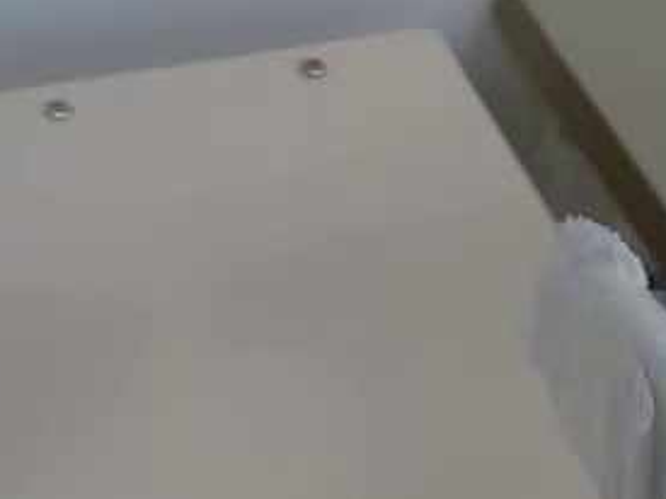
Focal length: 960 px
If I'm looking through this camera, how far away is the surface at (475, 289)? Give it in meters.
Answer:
0.455
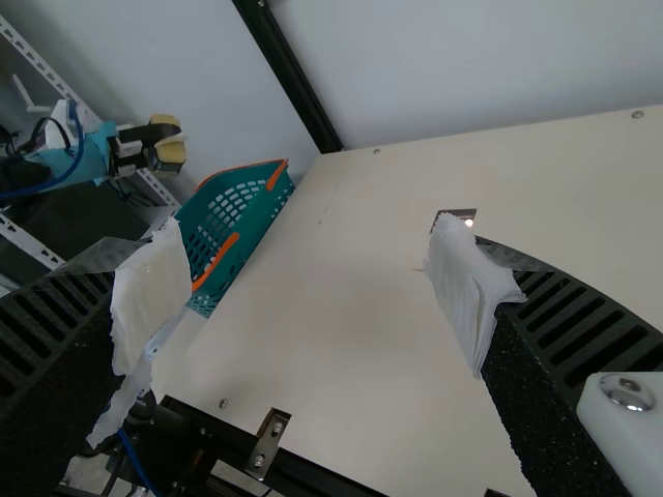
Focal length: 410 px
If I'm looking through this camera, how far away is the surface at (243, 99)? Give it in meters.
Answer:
0.991
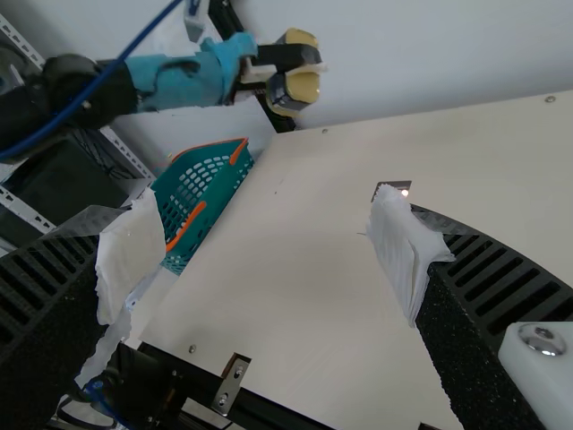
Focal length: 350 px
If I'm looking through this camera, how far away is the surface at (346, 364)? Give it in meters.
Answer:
0.450
